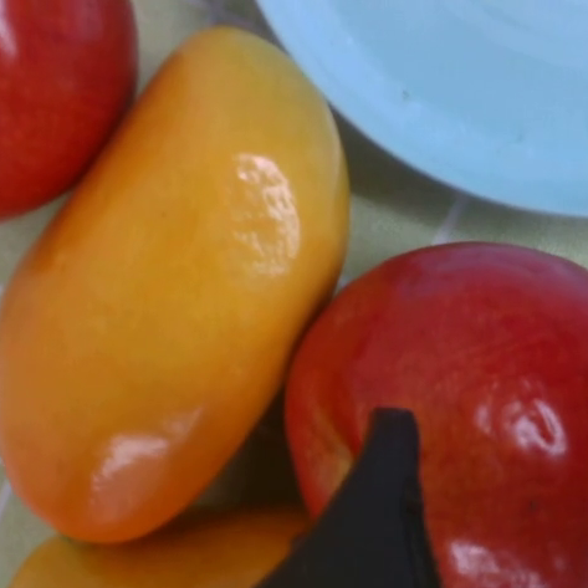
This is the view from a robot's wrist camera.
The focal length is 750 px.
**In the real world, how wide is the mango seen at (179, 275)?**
approx. 61 mm

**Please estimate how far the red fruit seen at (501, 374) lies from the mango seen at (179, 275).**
approx. 69 mm

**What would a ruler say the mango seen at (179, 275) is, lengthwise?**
approx. 113 mm

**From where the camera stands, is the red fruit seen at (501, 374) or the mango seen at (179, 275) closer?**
the red fruit

